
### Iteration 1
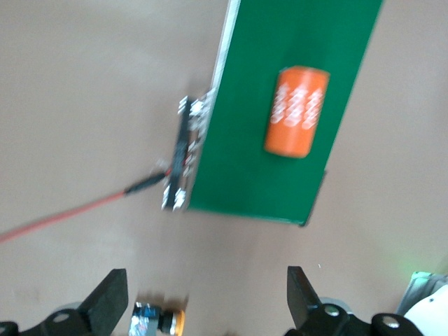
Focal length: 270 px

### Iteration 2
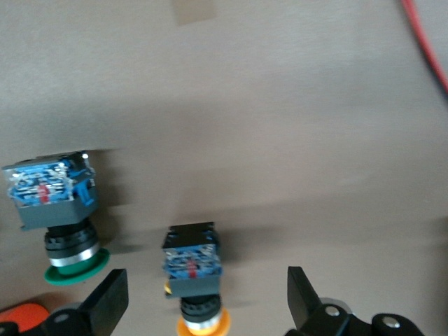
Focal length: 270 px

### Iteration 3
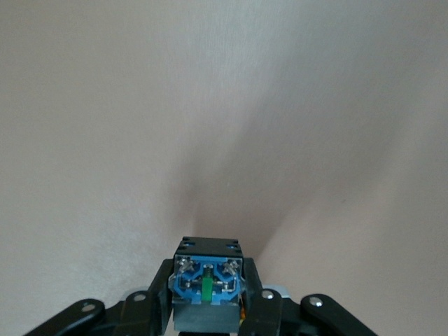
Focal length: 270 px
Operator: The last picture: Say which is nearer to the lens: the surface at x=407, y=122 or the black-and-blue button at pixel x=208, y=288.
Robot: black-and-blue button at pixel x=208, y=288
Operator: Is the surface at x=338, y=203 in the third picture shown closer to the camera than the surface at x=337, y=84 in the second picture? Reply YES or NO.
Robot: NO
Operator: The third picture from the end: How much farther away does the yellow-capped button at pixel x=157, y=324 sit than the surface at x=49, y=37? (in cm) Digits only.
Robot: 11.5
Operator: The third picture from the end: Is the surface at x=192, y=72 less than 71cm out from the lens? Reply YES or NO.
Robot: YES
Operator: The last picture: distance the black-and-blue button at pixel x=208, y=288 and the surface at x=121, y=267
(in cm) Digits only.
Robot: 8.7
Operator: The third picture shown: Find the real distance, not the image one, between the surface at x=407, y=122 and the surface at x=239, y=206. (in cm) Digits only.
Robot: 13.2
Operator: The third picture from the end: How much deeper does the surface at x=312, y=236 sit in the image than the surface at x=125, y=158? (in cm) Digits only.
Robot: 9.6
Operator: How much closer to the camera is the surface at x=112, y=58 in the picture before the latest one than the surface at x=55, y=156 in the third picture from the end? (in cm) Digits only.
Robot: 16.3
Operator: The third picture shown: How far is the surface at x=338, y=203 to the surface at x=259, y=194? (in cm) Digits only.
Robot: 5.6
